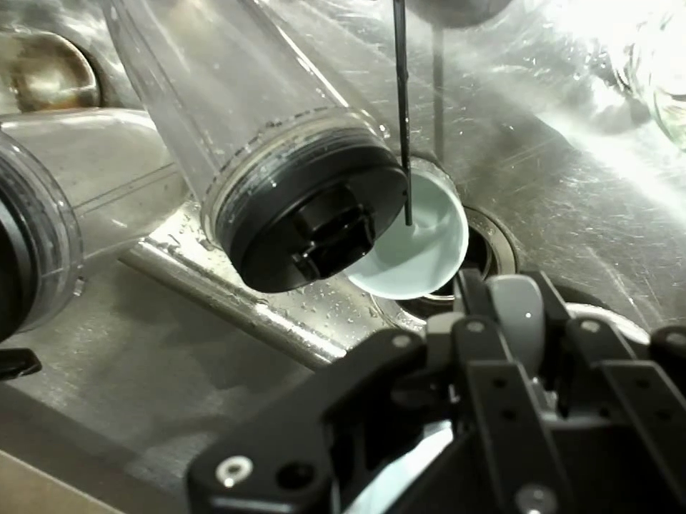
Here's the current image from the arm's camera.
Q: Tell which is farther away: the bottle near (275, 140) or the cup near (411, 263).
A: the cup
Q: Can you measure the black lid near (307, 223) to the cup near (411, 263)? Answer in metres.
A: 0.155 m
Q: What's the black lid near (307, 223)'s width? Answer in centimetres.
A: 9.0 cm
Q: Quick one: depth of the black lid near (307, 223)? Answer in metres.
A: 0.222 m
